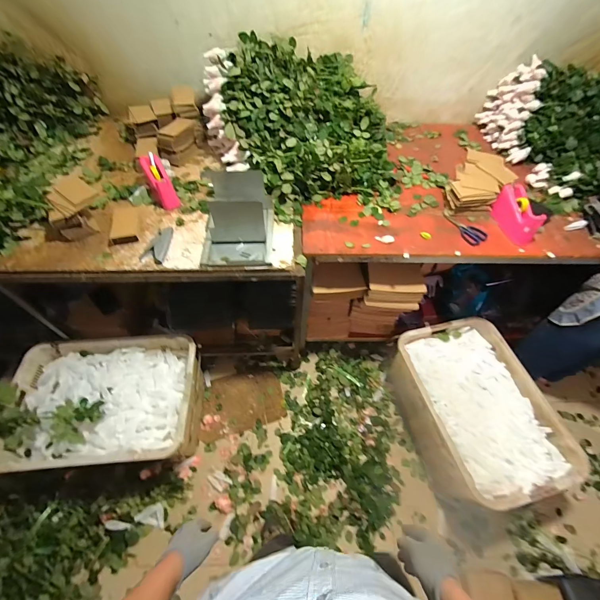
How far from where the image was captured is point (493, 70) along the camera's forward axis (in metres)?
1.372

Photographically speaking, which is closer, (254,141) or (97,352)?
(254,141)

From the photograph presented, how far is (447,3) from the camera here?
3.847 ft

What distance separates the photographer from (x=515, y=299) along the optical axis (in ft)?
4.706

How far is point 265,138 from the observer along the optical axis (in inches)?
44.45

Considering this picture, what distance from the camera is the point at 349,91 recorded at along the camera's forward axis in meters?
1.210

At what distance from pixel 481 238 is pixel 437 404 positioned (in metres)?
0.684

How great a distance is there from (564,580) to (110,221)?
6.647 feet

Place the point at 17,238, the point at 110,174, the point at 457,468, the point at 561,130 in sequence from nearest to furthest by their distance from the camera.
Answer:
the point at 17,238 < the point at 457,468 < the point at 110,174 < the point at 561,130

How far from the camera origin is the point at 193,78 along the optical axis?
1.336m

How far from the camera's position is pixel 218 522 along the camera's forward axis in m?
1.185

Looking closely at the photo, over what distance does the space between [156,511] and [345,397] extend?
3.086 ft

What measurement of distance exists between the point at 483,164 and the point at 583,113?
0.624 meters

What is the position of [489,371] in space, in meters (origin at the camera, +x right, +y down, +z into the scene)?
(0.848, 0.321, 1.315)

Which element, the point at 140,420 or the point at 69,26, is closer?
the point at 140,420

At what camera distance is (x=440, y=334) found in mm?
1391

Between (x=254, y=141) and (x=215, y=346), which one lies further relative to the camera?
(x=215, y=346)

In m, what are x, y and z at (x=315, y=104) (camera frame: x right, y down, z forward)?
(0.063, -0.790, 1.184)

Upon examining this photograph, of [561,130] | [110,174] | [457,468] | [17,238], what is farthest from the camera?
[561,130]

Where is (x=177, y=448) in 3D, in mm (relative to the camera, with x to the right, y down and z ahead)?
(-423, 516, 1017)

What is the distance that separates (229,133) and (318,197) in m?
0.429

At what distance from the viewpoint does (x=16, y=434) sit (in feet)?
3.386

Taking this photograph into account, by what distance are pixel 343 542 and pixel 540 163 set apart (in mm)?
1828
